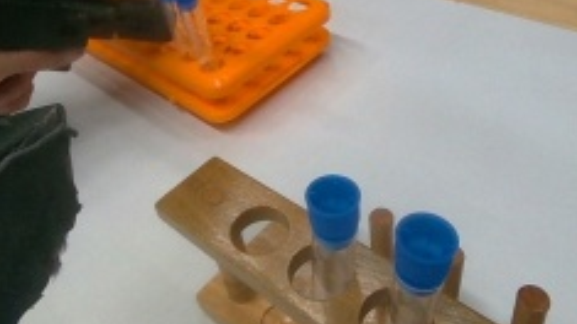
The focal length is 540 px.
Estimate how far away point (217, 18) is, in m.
0.414
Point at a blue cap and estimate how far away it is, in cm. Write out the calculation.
Location: (332, 192)
Endpoints: (332, 175), (332, 246)
Size in pixels = 246 - 175 = 71 px
Physical size ~ 2.1 cm
Distance = focal length * physical size / size in pixels = 540 * 2.1 / 71 = 16.0 cm
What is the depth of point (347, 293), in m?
0.176
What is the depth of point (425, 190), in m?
0.311
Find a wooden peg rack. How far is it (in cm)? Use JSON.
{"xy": [261, 273], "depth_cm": 18.7}
